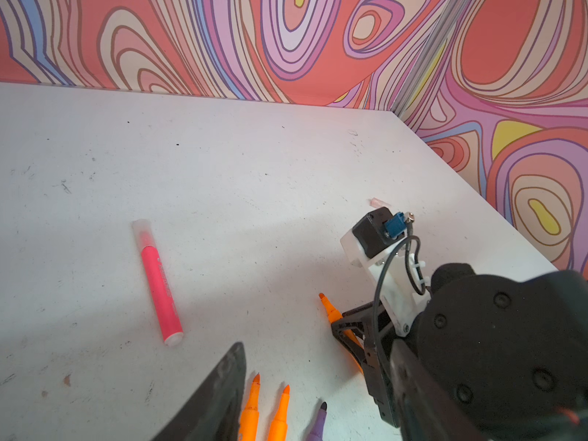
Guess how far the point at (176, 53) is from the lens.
roughly 18.6 in
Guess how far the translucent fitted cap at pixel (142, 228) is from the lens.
roughly 11.6 in
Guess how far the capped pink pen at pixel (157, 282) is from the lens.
roughly 10.1 in
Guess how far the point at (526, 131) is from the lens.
roughly 21.5 in
